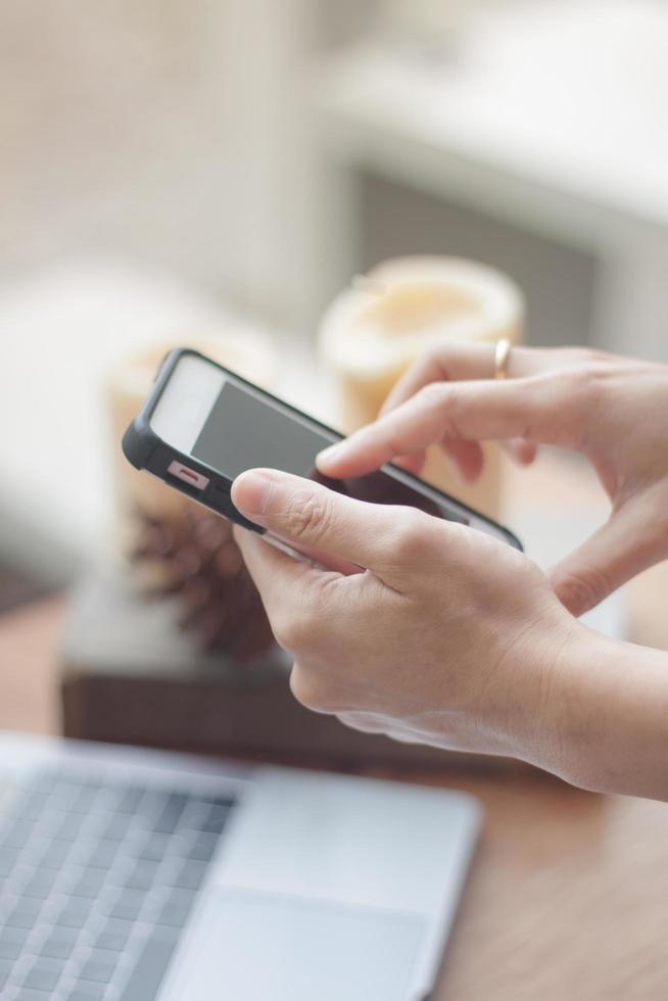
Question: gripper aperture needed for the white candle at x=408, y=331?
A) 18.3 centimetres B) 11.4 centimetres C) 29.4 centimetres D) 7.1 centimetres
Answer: D) 7.1 centimetres

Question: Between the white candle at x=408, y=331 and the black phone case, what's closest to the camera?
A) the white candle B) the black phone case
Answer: B) the black phone case

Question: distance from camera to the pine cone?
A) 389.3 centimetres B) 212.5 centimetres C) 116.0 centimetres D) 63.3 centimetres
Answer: D) 63.3 centimetres

